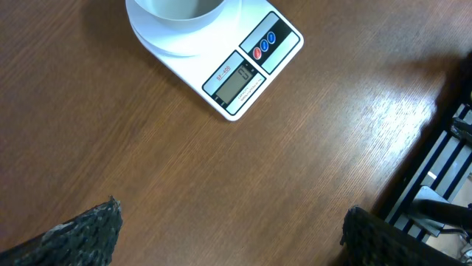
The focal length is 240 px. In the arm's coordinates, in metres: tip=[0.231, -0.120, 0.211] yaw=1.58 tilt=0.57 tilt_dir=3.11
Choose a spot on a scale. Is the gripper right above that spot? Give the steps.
Scale: pixel (228, 58)
Going straight down, the gripper lands at: (231, 177)
Gap right in the picture ~ -0.006 m
Gap up in the picture ~ 0.154 m
Picture right, in the arm's axes = (cos(yaw), sin(yaw)) = (cos(1.58), sin(1.58)) = (-0.009, 1.000)
Picture up, in the arm's axes = (-sin(yaw), cos(yaw)) = (-1.000, -0.009)
Move = gap right * picture right + gap up * picture up = -0.006 * (-0.009, 1.000) + 0.154 * (-1.000, -0.009) = (-0.154, -0.007) m
Goal = tip + move = (0.231, -0.120) + (-0.154, -0.007) = (0.077, -0.127) m
Length of the move = sqrt((-0.154)**2 + (-0.007)**2) = 0.154 m
Lined up (within 0.02 m)? 0.154 >= 0.02, so no
